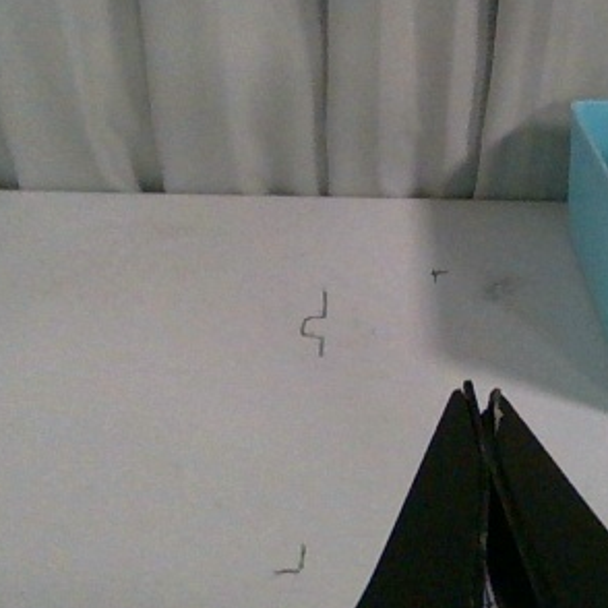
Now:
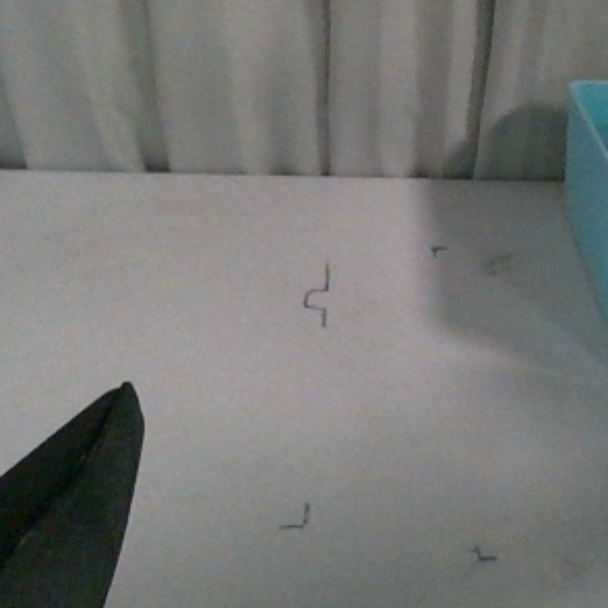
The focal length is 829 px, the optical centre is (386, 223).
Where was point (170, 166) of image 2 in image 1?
[164, 186]
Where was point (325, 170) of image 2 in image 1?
[323, 190]
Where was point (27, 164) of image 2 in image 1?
[19, 184]
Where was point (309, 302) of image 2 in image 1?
[306, 330]
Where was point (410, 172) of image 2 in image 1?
[410, 192]
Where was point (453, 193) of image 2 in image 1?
[454, 214]
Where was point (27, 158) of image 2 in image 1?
[20, 177]
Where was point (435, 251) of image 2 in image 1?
[435, 275]
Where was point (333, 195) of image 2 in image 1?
[331, 216]
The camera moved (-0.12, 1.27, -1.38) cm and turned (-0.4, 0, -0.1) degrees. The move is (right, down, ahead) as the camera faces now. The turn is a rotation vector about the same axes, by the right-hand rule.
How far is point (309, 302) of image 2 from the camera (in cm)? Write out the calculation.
In image 1: (306, 330)
Lens distortion: small
With the camera's turn undone = (306, 330) rotated by (0.4, 0, 0.1) degrees = (306, 324)
Shift in y = 324 − 302 = 22 px
Pixels from centre = 324 − 223 = 101 px
Depth = (focal length × move down − pixels from centre × move ahead) / shift = (829 × 1.27 − 101 × (-1.38)) / 22 = (1052.83 − (-139.38)) / 22 = 1192.21 / 22 = 54.2 cm
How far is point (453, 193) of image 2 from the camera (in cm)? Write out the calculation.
In image 1: (454, 214)
Lens distortion: small
With the camera's turn undone = (454, 214) rotated by (0.4, 0, 0.1) degrees = (454, 208)
Shift in y = 208 − 193 = 15 px
Pixels from centre = 208 − 223 = -15 px
Depth = (focal length × move down − pixels from centre × move ahead) / shift = (829 × 1.27 − (-15) × (-1.38)) / 15 = (1052.83 − 20.7) / 15 = 1032.13 / 15 = 68.8 cm
